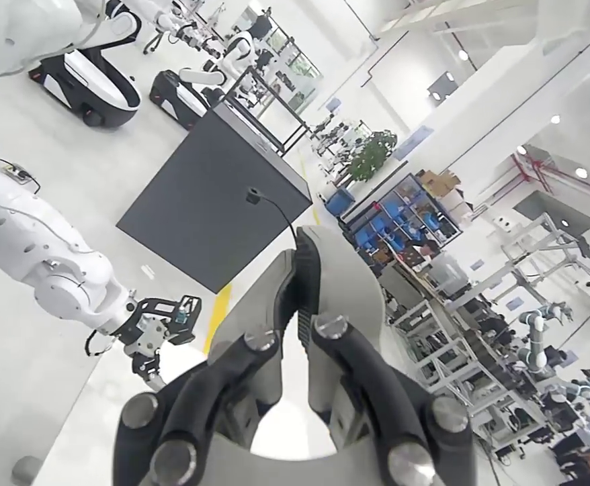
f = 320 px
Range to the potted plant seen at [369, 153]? 6.76 m.
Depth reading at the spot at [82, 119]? Roughly 2.38 m from the viewpoint.
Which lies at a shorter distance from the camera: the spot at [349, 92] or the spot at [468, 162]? The spot at [468, 162] is closest.
